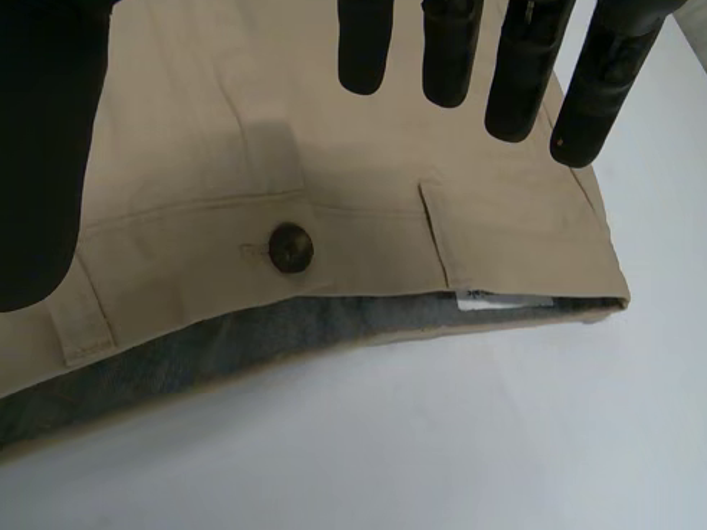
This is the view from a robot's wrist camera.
Operator: depth of the waistband at <366, 242>
a. 15.1 centimeters b. 23.5 centimeters
Robot: b
Operator: What is the distance between the camera and the surface at <406, 277>?
a. 49.1 centimeters b. 204.7 centimeters c. 24.0 centimeters d. 100.2 centimeters
Robot: c
Operator: farther from camera: the surface at <575, 393> or the surface at <94, 141>?
a. the surface at <575, 393> b. the surface at <94, 141>
Robot: a
Operator: camera to the surface at <190, 383> distance pls
a. 27.9 centimeters b. 17.9 centimeters
Robot: b
Operator: Find the distance between the surface at <677, 15> and the camera.
a. 31.6 centimeters b. 67.7 centimeters
Robot: b
Operator: Compute the depth of the surface at <562, 356> in camera coordinates.
a. 7.2 centimeters b. 29.7 centimeters c. 14.6 centimeters
Robot: b
Operator: camera to the surface at <674, 424> distance pls
a. 33.3 centimeters b. 72.0 centimeters
Robot: a
